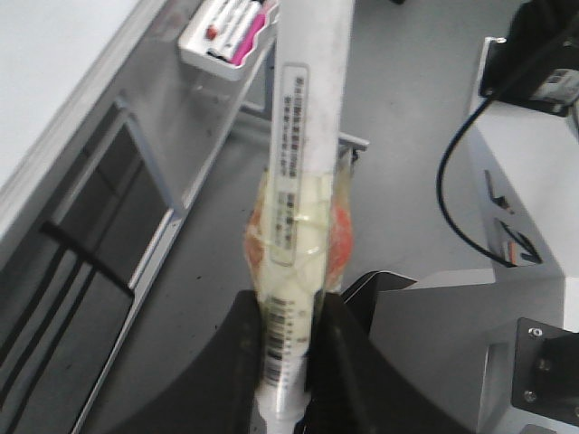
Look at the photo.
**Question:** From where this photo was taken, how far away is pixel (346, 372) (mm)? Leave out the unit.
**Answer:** 78

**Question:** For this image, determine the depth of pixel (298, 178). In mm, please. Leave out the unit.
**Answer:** 97

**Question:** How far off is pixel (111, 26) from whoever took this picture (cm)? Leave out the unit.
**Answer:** 36.1

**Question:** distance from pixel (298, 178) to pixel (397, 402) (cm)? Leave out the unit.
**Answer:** 4.8

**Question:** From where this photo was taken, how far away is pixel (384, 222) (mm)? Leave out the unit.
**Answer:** 1243

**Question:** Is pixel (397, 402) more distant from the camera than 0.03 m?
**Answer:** yes

